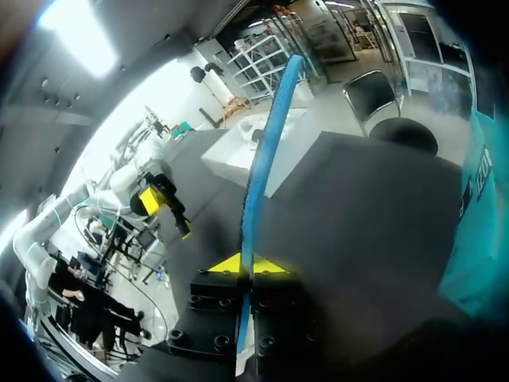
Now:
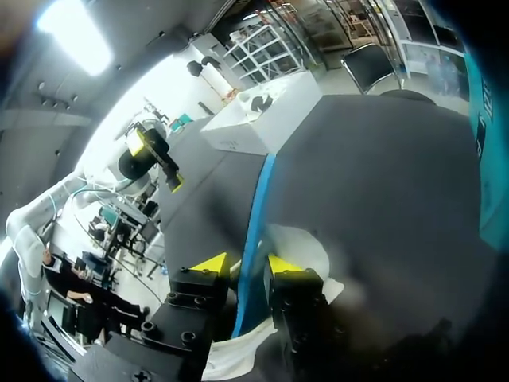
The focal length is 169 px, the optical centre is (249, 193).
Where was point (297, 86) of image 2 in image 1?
[296, 126]
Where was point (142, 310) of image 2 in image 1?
[137, 314]
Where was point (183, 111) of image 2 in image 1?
[183, 117]
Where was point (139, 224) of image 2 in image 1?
[135, 229]
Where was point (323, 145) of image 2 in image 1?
[314, 194]
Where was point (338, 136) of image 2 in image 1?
[329, 186]
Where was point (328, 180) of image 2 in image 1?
[313, 232]
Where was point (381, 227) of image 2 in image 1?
[350, 280]
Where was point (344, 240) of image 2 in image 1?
[319, 287]
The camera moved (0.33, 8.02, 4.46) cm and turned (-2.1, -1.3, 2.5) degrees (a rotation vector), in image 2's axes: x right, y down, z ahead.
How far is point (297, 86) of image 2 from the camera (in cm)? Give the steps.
Same point in image 1: (296, 126)
Lens distortion: too large to triangulate
Depth by eye ≈ 36.7 cm
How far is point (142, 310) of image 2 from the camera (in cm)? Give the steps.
Same point in image 1: (137, 314)
Lens distortion: too large to triangulate
Depth by eye ≈ 153.4 cm
